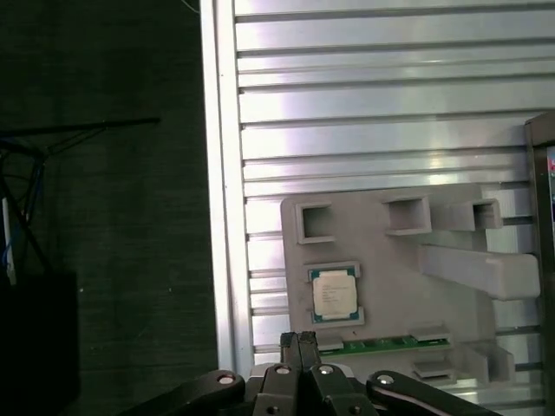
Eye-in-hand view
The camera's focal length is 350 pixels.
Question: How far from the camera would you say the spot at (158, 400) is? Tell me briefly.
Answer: The estimated depth of the spot at (158, 400) from the camera is 0.093 m.

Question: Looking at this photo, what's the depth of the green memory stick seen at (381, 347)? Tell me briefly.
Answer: The distance between the lens and the green memory stick seen at (381, 347) is 0.342 m.

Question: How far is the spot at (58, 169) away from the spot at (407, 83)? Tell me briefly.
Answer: The estimated distance from the spot at (407, 83) to the spot at (58, 169) is 1.232 m.

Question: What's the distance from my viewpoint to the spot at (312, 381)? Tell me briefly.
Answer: From the viewpoint of this photo, the spot at (312, 381) is 0.107 m away.

